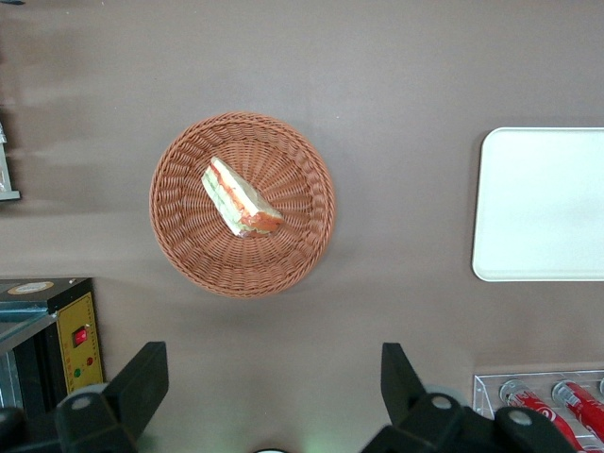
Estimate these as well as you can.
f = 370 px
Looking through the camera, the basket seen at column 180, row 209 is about 61.6 cm away.
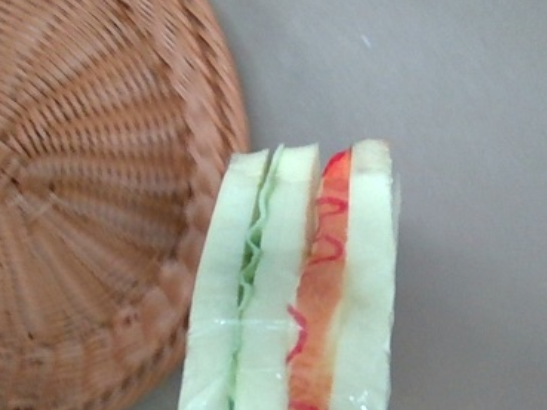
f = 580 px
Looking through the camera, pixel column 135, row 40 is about 31.2 cm away.
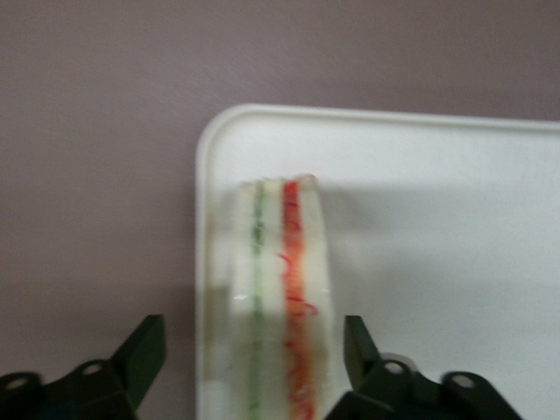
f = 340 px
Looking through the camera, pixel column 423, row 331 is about 23.7 cm away.
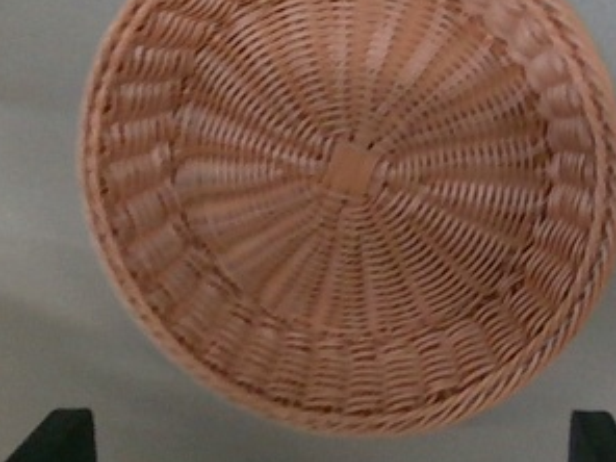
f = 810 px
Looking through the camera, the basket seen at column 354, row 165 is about 46.3 cm away.
